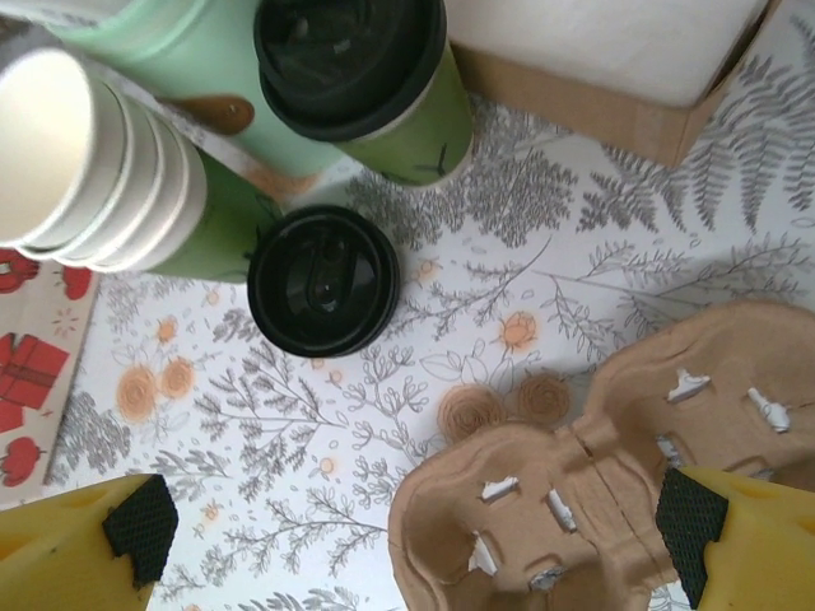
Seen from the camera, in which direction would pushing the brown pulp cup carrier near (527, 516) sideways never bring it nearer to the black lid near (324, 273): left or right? right
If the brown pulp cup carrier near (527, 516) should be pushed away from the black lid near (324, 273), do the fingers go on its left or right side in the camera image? left
